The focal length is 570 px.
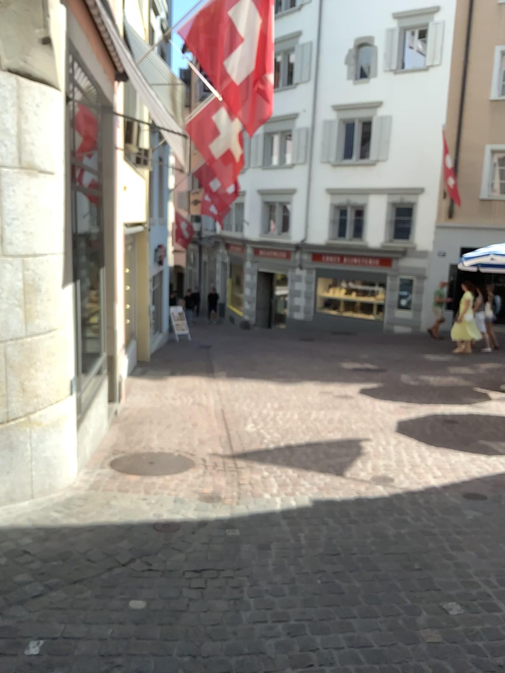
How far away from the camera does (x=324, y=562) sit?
3.11m

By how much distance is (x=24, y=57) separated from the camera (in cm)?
328

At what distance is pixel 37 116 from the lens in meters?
3.44

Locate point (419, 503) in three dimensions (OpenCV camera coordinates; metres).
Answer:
(1.17, 1.17, 4.01)

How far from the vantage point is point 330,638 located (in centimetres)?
243

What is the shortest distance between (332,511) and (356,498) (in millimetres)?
329

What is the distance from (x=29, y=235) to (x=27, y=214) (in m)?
0.13

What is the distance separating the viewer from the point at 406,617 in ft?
8.48

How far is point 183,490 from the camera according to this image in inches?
164

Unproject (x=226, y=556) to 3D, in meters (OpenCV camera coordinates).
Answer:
(-0.14, 1.21, 3.16)

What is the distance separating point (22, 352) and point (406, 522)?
2656mm

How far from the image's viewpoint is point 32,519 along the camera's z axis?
3449 millimetres

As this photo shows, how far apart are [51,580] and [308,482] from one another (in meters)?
2.15

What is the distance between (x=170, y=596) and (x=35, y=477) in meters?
1.48

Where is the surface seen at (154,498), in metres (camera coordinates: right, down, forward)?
(-0.68, 1.12, 3.98)

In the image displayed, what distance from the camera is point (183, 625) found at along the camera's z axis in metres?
2.51

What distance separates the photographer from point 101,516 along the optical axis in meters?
3.60

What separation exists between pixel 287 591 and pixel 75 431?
2.14 meters
